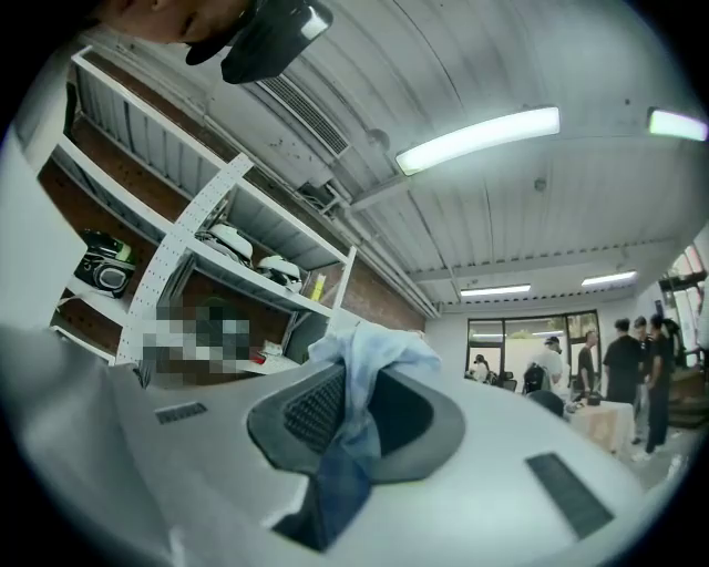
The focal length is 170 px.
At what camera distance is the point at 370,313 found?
100.66 inches

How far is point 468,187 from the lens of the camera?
140.1cm

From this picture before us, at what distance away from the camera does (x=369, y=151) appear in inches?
53.60

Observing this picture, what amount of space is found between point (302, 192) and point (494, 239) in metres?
2.48

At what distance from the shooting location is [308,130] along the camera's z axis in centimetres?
103.8

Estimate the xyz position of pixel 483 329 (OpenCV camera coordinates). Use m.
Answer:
(3.057, 1.220, 3.475)

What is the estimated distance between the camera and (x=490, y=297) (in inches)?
129.35

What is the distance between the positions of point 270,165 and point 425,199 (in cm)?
165.6

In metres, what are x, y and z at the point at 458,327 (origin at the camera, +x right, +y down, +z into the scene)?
(2.516, 1.206, 3.821)

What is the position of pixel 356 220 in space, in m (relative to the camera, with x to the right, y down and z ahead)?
(-0.035, -0.650, 1.775)

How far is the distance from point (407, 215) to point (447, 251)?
3.103 ft

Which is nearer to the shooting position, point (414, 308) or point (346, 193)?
point (346, 193)

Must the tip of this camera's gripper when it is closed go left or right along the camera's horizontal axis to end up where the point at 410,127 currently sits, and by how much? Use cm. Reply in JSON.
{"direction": "right", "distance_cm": 43.3}

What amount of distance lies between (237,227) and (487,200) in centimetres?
243.6

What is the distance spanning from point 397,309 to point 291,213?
2.52 meters

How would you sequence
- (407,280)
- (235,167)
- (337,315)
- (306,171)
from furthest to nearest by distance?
(407,280)
(306,171)
(337,315)
(235,167)

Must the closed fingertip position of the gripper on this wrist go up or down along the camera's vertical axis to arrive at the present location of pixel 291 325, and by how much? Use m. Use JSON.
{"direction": "down", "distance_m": 0.359}

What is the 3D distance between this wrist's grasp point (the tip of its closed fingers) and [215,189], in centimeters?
98.2

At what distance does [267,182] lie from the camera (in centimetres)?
143.3

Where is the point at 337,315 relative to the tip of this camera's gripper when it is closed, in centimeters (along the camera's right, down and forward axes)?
(-14.4, 18.7, 101.7)

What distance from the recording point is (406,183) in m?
1.38

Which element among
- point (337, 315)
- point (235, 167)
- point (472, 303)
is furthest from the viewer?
point (472, 303)

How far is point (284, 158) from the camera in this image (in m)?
1.24

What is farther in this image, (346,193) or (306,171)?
(346,193)

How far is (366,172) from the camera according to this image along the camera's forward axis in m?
1.58

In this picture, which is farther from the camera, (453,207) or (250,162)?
(453,207)

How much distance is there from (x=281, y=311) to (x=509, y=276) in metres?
3.56
